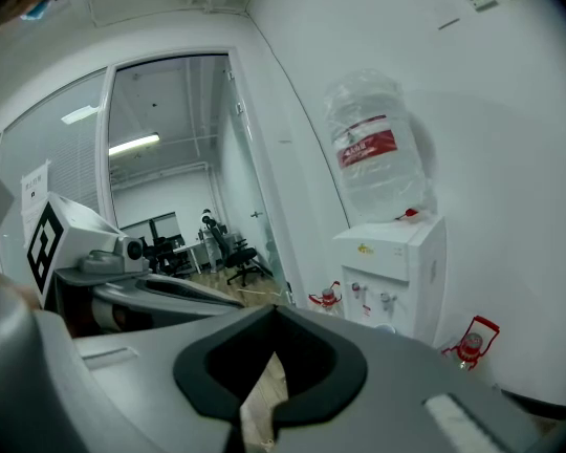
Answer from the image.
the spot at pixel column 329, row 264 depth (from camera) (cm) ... 101
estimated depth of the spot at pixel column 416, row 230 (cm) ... 34
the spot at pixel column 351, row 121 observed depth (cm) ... 37
